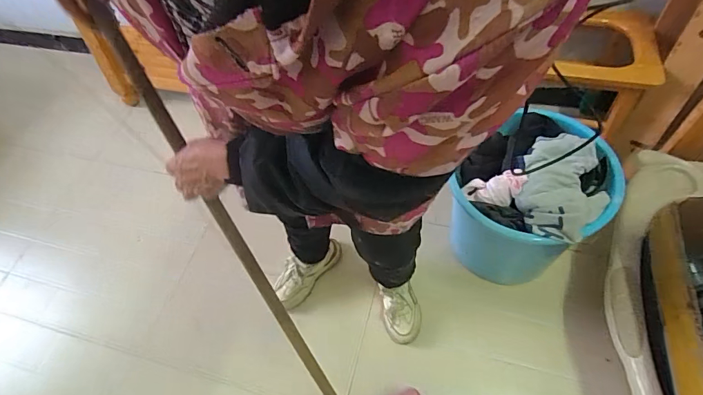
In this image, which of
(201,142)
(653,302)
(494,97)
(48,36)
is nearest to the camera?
(494,97)

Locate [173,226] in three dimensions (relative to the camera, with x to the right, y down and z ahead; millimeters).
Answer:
(-623, 100, 1440)

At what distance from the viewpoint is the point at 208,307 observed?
118.3 cm

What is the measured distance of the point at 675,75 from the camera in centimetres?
103.1

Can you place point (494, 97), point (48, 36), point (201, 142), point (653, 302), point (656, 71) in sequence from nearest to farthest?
point (494, 97) → point (201, 142) → point (653, 302) → point (656, 71) → point (48, 36)

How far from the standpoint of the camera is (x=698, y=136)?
1.106m

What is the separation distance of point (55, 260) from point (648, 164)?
5.945 ft

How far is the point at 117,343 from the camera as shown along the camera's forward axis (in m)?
1.206

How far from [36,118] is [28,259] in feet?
2.143

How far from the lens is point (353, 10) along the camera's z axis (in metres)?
0.184

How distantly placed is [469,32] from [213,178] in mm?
432

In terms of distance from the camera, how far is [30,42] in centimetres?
172.2

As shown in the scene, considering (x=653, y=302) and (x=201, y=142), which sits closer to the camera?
(x=201, y=142)

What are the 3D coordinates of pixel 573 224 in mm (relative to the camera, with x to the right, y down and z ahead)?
(442, 54, 818)

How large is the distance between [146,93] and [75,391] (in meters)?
1.043

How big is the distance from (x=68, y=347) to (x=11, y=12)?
57.33 inches

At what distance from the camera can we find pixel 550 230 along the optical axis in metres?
0.840

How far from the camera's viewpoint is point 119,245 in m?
1.405

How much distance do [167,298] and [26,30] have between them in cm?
141.0

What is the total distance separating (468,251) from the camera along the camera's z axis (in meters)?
1.154

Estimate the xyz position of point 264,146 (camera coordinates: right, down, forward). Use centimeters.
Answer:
(-8.9, -5.3, 42.3)

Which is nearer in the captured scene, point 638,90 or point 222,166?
point 222,166

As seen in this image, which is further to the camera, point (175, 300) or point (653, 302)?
point (175, 300)
